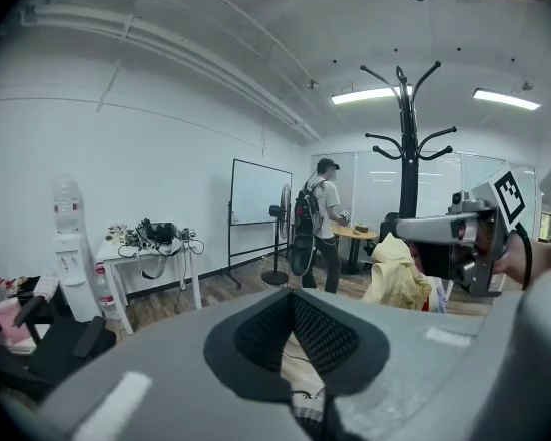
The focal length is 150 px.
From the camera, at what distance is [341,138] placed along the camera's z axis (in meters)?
2.89

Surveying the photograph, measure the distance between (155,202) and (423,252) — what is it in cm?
206.5

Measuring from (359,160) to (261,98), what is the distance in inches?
86.49

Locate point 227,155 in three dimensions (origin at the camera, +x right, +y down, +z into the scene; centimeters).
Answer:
(-71.9, -95.5, 209.9)

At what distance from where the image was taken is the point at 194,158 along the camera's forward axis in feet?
5.72

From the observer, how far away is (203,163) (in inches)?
72.91

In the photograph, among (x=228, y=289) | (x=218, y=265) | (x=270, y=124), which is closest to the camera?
(x=228, y=289)

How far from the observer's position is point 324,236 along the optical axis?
4.983 ft

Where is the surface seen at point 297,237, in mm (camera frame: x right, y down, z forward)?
(234, 183, 1628)

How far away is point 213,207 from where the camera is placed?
2072mm

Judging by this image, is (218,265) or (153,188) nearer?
(153,188)

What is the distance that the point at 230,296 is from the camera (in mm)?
1733

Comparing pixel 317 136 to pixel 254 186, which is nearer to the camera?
pixel 254 186

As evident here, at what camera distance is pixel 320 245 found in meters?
1.56

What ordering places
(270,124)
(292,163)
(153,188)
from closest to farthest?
1. (153,188)
2. (270,124)
3. (292,163)

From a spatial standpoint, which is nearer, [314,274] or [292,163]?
[314,274]

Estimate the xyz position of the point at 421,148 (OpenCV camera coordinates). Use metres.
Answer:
(0.466, -0.230, 0.330)

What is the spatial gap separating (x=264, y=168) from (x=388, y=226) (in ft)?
6.96

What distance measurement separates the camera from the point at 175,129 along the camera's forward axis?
1.48m

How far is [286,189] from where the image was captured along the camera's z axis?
2076mm

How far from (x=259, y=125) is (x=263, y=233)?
2.02 meters

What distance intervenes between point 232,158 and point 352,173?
7.722 feet

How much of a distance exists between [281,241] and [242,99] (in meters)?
2.75
